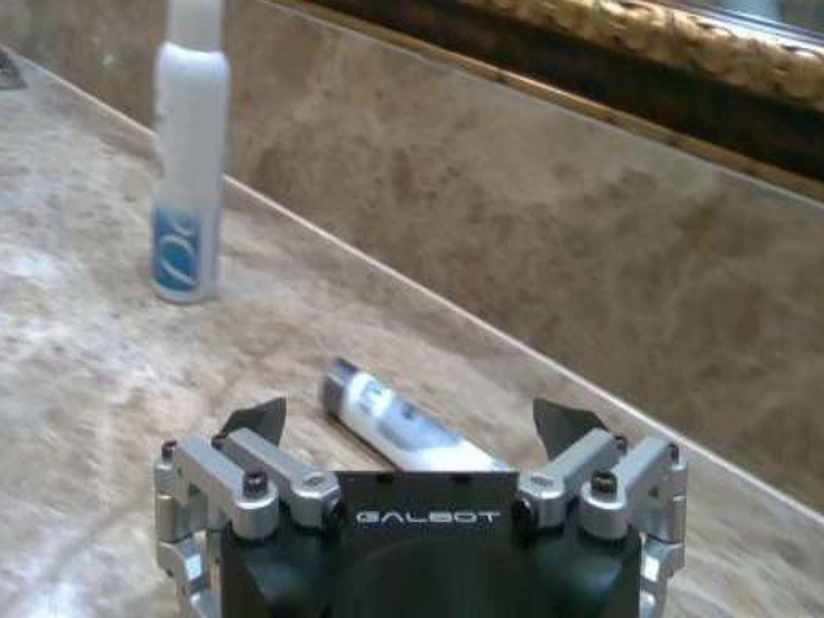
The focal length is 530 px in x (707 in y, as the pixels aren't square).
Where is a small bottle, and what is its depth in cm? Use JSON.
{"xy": [188, 138], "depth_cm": 28.3}
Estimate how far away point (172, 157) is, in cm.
28.5
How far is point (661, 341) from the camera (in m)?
0.315
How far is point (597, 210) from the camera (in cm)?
32.2
